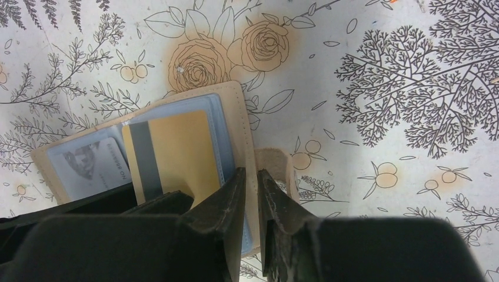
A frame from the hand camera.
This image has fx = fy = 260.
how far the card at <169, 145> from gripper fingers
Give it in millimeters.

49 millimetres

